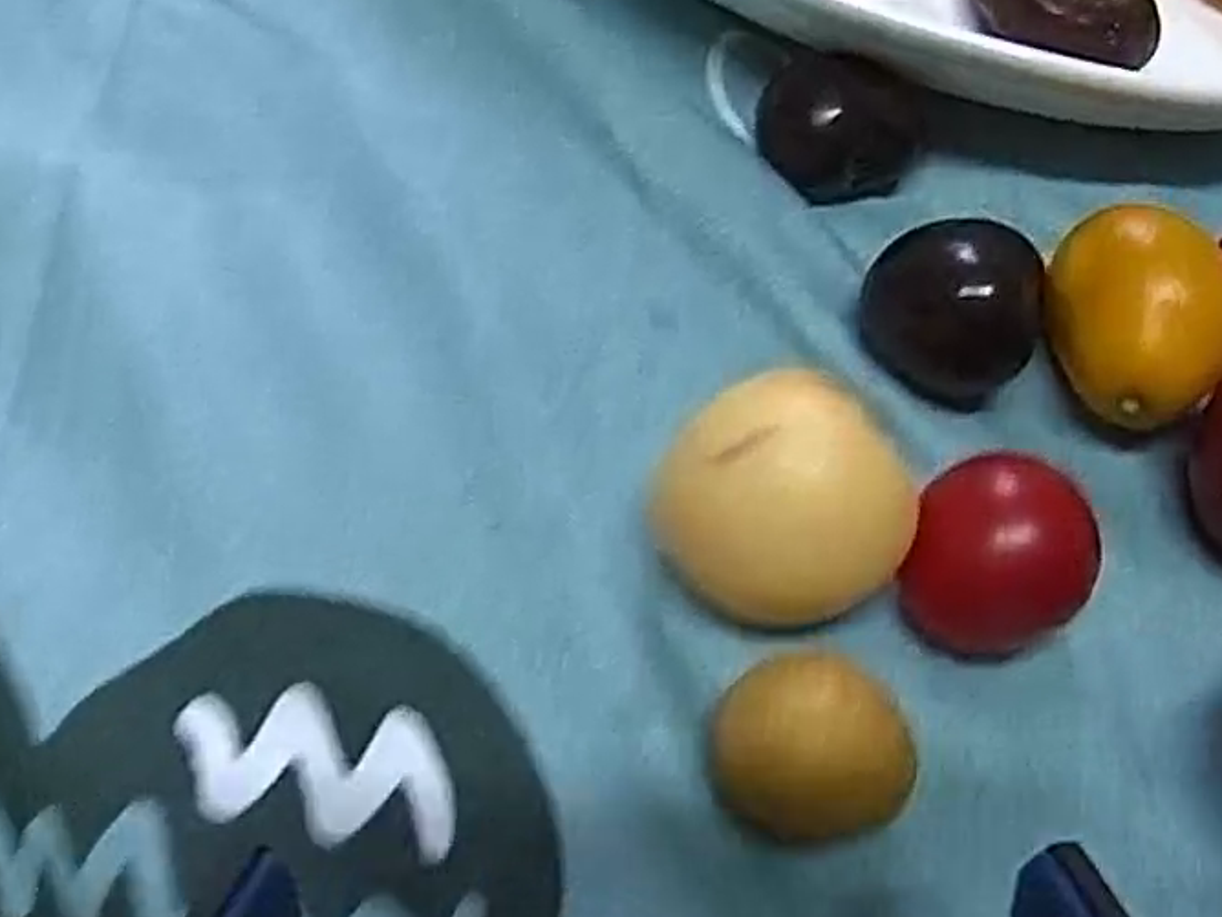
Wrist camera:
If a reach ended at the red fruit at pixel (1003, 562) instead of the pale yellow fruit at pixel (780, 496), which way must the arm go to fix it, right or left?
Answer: Left
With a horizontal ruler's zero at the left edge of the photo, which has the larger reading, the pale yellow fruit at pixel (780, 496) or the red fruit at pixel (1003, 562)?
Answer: The red fruit
